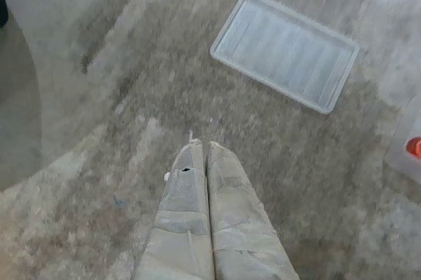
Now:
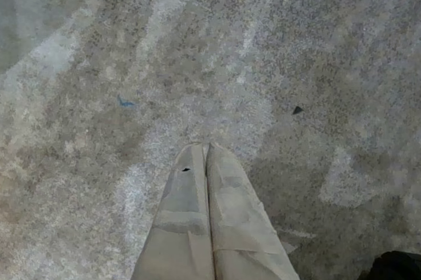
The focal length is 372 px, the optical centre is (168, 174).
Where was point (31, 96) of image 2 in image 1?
[45, 197]
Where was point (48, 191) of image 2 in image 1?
[50, 275]
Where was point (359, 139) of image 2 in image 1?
[301, 227]
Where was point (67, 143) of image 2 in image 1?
[71, 234]
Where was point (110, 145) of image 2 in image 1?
[105, 235]
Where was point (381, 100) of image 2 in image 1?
[312, 198]
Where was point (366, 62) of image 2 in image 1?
[295, 171]
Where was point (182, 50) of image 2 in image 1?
[162, 164]
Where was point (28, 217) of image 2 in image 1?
out of view
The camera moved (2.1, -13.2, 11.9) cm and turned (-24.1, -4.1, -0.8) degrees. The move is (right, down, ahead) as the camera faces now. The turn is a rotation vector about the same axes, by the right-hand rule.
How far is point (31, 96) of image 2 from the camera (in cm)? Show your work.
In image 1: (45, 197)
Lens distortion: small
Corrected for the turn = (45, 197) rotated by (24.1, 4.1, 0.8) degrees = (68, 34)
Disparity in y = 34 - 96 = -62 px
Pixels from centre = 34 - 174 = -140 px
Depth = (focal length · move down - pixels from centre · move ahead) / disparity = (372 · (-13.2) - (-140) · 11.9) / (-62) = (-4910.4 - (-1666)) / (-62) = -3244.4 / (-62) = 52.3 cm
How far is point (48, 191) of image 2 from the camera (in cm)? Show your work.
In image 1: (50, 275)
Lens distortion: small
Corrected for the turn = (50, 275) rotated by (24.1, 4.1, 0.8) degrees = (81, 114)
Disparity in y = 114 - 191 = -77 px
Pixels from centre = 114 - 174 = -60 px
Depth = (focal length · move down - pixels from centre · move ahead) / disparity = (372 · (-13.2) - (-60) · 11.9) / (-77) = (-4910.4 - (-714)) / (-77) = -4196.4 / (-77) = 54.5 cm
